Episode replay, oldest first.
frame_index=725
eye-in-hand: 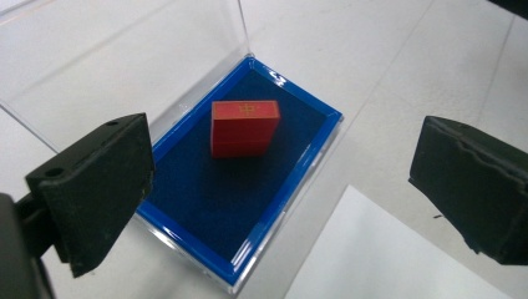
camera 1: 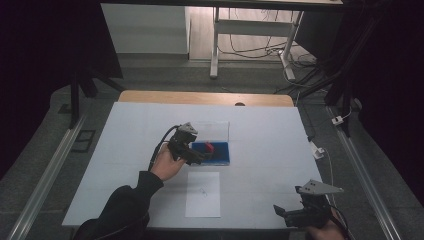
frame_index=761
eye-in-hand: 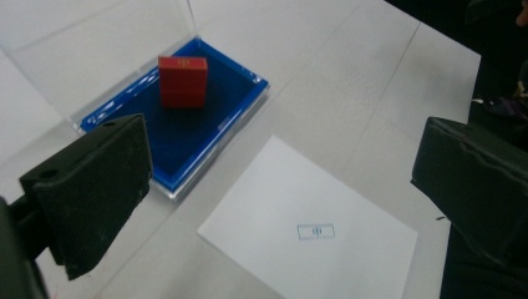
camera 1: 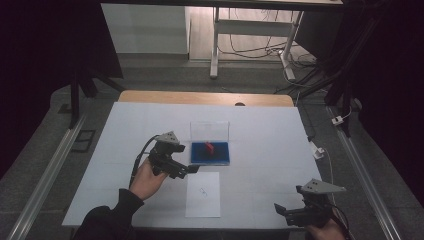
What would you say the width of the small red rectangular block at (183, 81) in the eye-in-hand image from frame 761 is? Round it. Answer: 3 cm.
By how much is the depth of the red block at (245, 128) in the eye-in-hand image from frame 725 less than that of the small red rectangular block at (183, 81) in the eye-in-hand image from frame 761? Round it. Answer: 5 cm.
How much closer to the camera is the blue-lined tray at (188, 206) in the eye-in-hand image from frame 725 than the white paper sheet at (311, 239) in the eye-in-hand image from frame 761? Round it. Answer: 6 cm.
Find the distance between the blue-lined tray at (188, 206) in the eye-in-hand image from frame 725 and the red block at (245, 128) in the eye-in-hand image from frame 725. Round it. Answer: 5 cm.
